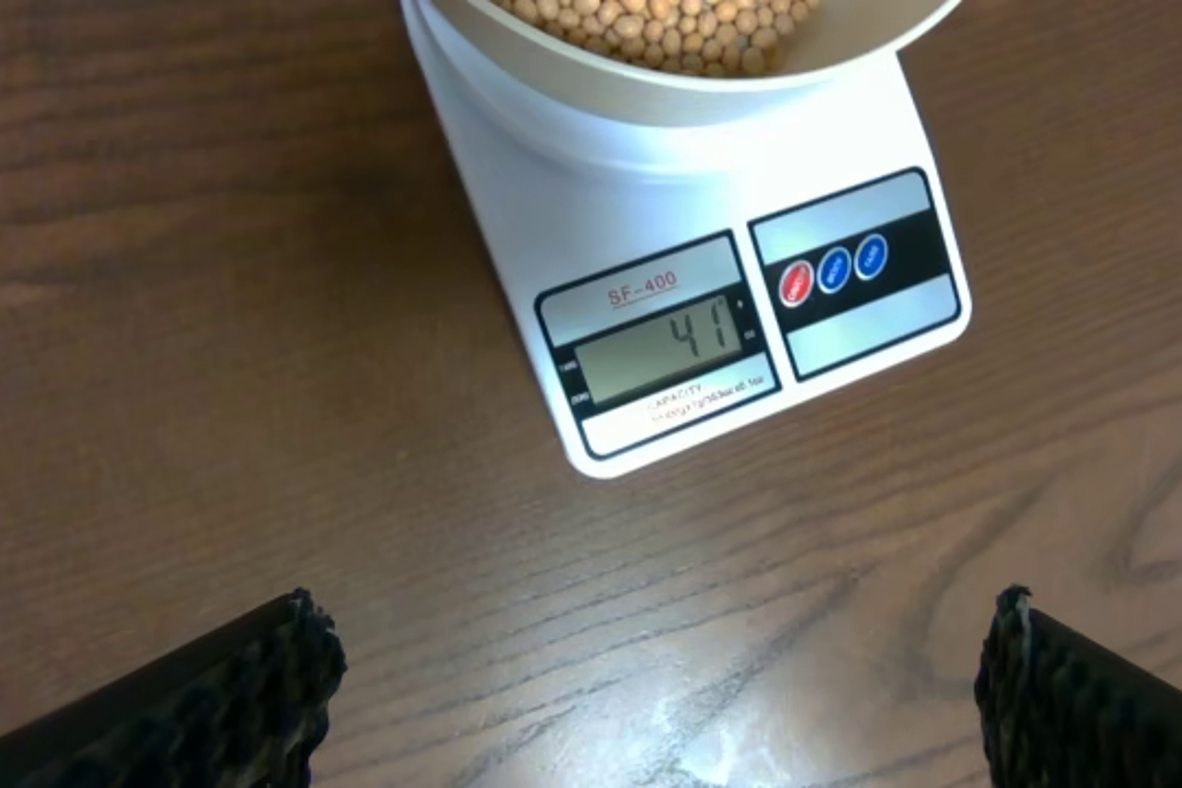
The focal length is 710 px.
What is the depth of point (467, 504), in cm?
22.9
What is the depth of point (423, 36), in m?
0.21
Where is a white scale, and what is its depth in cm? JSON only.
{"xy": [729, 255], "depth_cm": 22.8}
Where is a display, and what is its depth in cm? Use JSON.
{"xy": [681, 340], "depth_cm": 22.6}
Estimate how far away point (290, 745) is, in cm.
9.0
